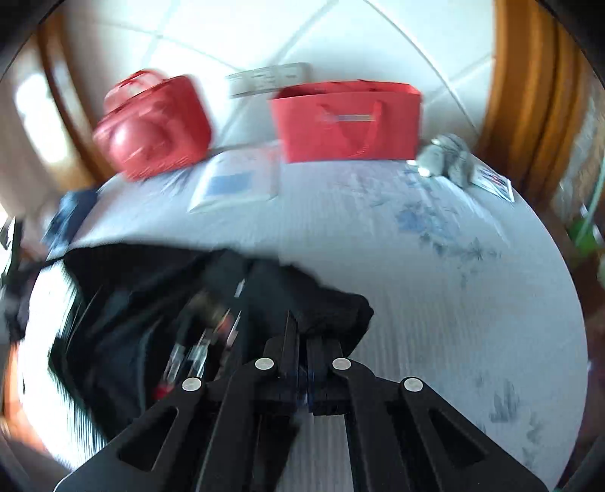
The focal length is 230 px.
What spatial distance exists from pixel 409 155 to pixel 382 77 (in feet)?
1.178

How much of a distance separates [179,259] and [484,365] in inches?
17.56

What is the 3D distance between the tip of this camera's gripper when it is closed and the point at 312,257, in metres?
0.192

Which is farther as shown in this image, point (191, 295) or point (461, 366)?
point (191, 295)

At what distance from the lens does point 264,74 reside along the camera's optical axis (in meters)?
0.558

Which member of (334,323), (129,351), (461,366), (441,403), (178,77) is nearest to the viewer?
(441,403)

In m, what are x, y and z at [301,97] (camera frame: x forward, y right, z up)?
(0.350, 0.004, 0.288)

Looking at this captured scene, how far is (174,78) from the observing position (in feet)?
1.148

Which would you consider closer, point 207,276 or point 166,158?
point 207,276

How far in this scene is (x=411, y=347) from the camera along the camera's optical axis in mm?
228

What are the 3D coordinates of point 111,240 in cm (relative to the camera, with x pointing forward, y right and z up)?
(41.1, -43.8, 4.0)

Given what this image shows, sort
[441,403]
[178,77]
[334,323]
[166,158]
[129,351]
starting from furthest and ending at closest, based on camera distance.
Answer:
[166,158]
[178,77]
[129,351]
[334,323]
[441,403]

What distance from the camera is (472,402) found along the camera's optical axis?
0.560 ft

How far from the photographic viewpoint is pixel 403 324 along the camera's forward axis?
24.6cm

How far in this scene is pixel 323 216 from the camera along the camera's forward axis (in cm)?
35.9

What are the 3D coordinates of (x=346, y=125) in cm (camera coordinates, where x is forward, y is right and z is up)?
(38.6, 8.9, 25.0)

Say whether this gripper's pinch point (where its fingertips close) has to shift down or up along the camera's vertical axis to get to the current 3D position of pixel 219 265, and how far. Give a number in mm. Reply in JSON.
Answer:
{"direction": "up", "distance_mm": 26}

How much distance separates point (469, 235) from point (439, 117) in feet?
1.841

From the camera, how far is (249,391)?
0.209ft

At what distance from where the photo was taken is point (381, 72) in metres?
0.517

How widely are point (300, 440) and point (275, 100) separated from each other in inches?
20.16

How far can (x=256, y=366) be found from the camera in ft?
0.253

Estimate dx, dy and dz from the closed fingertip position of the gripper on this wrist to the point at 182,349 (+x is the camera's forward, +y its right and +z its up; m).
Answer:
(0.109, -0.143, -0.075)

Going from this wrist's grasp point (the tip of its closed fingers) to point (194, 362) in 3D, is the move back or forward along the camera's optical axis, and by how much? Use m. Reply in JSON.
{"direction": "forward", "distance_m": 0.098}

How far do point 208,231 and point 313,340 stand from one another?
1.077 ft

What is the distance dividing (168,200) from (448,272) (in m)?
0.548

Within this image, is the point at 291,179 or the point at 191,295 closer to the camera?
the point at 191,295
